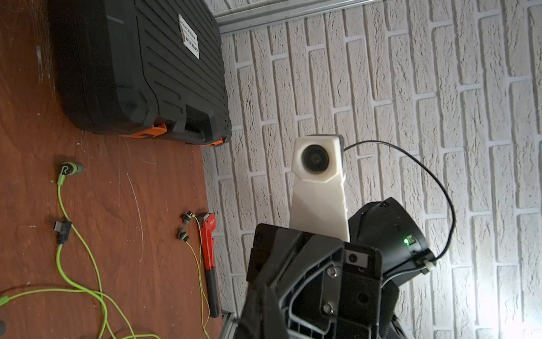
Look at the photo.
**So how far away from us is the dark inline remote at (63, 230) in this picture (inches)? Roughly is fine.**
8 inches

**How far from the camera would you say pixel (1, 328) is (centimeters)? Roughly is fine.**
16 centimeters

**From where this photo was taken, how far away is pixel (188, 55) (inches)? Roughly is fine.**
14 inches

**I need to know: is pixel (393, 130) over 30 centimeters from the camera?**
yes

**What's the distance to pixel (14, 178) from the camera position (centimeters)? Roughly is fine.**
18 centimeters

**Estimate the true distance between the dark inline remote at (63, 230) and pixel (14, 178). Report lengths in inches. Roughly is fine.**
2 inches

